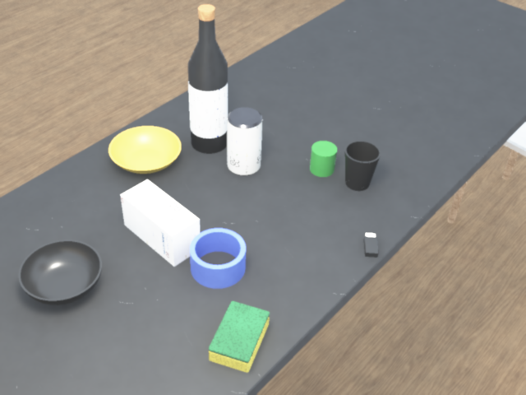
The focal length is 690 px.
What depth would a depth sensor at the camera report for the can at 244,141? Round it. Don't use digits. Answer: One hundred twenty-nine centimetres.
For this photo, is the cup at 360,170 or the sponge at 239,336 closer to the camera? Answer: The sponge.
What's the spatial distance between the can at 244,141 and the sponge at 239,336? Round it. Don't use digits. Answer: Forty-one centimetres.
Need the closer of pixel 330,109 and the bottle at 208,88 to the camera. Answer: The bottle at 208,88.
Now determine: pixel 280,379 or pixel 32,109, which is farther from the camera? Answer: Pixel 32,109.
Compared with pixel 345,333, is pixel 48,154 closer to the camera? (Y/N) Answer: N.
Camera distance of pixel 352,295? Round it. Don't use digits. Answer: One hundred sixteen centimetres.
